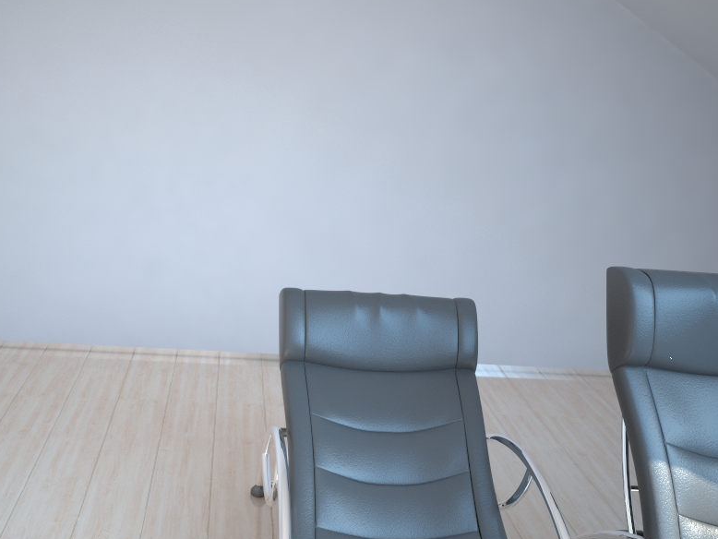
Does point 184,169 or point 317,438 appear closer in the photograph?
point 317,438

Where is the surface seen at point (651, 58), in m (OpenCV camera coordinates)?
(1.64, -1.18, 4.72)

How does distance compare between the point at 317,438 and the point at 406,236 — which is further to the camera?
the point at 406,236

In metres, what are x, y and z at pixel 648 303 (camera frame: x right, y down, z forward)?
(0.85, 0.10, 2.45)

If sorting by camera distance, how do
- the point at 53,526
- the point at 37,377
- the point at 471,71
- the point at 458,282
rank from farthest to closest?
the point at 458,282 → the point at 471,71 → the point at 37,377 → the point at 53,526

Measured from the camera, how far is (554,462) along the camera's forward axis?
3.97 meters

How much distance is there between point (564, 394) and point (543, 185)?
4.05 ft

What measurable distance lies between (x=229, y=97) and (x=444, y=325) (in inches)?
82.3

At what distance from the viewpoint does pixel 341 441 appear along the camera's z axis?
8.88ft

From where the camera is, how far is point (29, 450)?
11.6 ft

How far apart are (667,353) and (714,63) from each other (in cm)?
270

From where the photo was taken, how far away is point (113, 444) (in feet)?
12.0

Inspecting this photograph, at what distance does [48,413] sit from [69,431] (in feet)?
0.75

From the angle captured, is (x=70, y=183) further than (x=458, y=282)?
No

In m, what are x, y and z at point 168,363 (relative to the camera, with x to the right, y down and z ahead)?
(-1.10, 0.54, 4.66)

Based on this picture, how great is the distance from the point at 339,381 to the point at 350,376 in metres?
0.05

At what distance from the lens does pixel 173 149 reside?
4480mm

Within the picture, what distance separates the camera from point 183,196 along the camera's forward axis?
455 cm

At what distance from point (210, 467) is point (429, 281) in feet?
6.18

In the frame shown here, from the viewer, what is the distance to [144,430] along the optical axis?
12.6 feet

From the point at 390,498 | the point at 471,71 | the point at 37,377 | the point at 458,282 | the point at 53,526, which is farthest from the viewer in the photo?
the point at 458,282

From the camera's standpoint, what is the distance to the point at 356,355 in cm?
295

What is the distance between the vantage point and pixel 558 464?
3.96 meters
